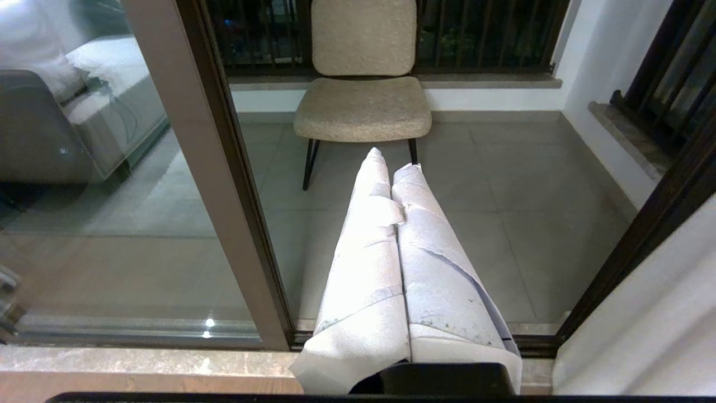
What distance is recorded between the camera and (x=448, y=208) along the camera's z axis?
1603 mm

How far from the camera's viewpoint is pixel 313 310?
129.1 centimetres
